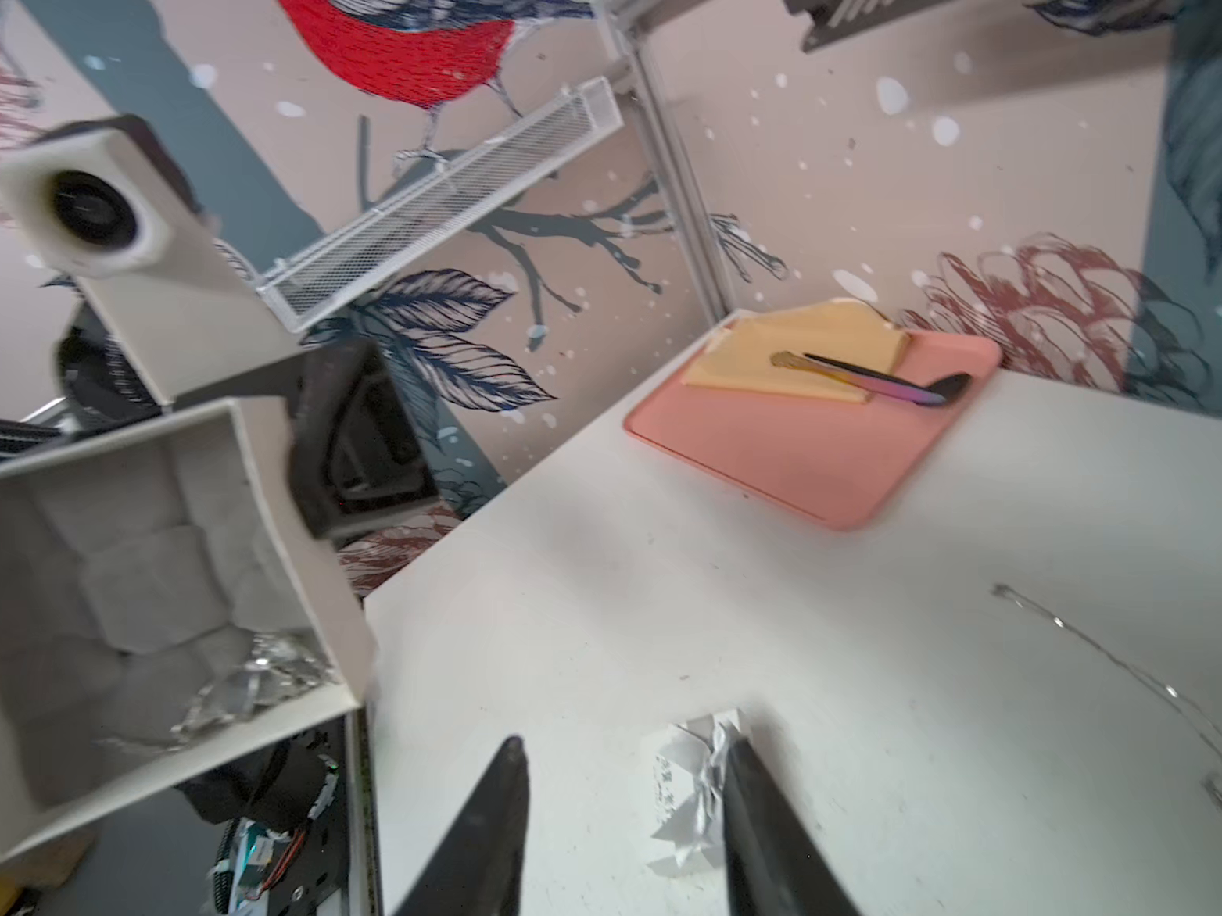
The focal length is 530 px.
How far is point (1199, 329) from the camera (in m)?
0.400
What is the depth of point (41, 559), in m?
0.117
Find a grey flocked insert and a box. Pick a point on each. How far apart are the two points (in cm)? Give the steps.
Grey flocked insert: at (135, 588), depth ≈ 12.2 cm
Box: at (5, 603), depth ≈ 11.3 cm
Difference across the image ≈ 2.0 cm
Depth difference = 12.2 - 11.3 = 0.9 cm
Straight-line distance = sqrt(difference across the image^2 + depth difference^2) = sqrt(2.0^2 + 0.9^2) = 2.2 cm
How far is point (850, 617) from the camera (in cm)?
40.8
